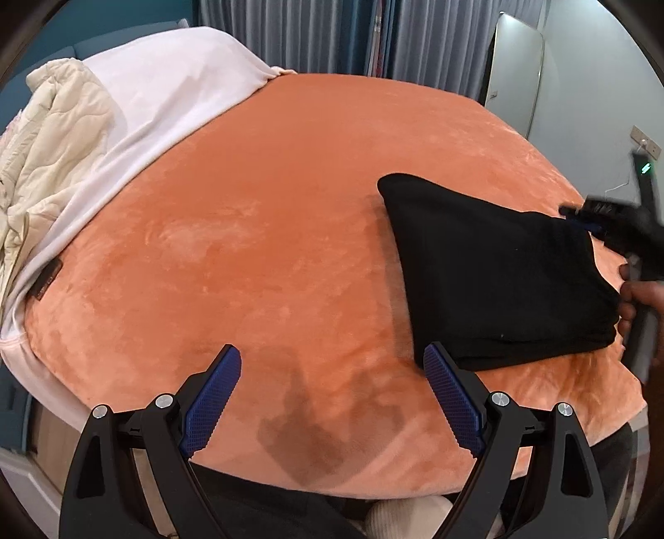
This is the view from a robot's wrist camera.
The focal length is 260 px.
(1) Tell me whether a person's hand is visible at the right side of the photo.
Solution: Yes, part of a hand is visible at the right side, holding a black device.
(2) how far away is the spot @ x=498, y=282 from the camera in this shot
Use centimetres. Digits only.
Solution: 18.7
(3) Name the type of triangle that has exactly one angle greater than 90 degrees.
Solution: An obtuse triangle
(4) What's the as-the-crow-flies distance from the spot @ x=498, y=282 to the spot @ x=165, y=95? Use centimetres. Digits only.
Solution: 78.5
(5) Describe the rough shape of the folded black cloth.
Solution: Roughly four-sided
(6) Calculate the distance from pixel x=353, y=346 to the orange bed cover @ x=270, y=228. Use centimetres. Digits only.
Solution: 16.3
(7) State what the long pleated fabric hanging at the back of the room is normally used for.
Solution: Curtains are normally used to block light and give privacy.
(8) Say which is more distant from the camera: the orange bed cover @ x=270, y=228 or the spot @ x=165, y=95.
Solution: spot @ x=165, y=95
